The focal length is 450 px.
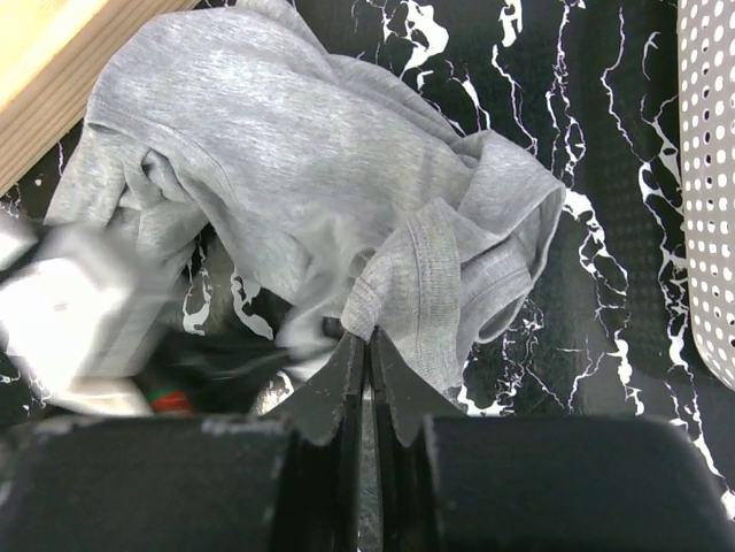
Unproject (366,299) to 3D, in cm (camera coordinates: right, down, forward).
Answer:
(-0.2, 0.6, 15.3)

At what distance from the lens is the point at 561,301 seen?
0.944 feet

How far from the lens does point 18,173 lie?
0.31 metres

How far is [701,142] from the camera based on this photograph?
234mm

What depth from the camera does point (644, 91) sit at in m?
0.27

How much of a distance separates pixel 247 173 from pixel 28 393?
0.847 ft

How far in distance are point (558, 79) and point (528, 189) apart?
0.311 ft

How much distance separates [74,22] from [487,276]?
0.27 m

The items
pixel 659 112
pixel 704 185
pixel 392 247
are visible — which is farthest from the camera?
pixel 659 112

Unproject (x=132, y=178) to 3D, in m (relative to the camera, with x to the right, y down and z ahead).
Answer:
(-0.125, -0.053, 0.234)

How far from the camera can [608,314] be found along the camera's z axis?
0.937 feet

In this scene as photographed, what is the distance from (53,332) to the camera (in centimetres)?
13.8

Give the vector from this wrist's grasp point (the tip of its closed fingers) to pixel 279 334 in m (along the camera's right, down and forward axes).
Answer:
(-0.061, 0.017, 0.158)

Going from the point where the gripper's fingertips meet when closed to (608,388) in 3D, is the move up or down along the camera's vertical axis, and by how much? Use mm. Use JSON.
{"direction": "down", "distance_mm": 50}

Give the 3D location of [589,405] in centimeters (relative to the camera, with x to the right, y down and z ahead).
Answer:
(14.3, 8.1, 29.3)

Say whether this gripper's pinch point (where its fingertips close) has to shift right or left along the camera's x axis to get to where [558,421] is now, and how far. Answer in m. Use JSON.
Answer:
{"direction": "right", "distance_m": 0.016}

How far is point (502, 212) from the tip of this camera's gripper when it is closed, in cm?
11.8

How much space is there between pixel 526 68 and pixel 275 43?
0.15 meters

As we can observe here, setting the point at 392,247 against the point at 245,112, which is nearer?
the point at 392,247

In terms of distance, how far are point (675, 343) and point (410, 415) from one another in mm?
277

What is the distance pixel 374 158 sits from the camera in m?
0.25

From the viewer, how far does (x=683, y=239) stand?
0.905 feet

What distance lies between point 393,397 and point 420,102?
0.759ft

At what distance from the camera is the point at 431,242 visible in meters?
0.15

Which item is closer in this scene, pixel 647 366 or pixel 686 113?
pixel 686 113

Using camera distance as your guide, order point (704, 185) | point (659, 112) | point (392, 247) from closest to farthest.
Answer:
point (392, 247), point (704, 185), point (659, 112)

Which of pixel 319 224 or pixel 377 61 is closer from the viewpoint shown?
pixel 319 224
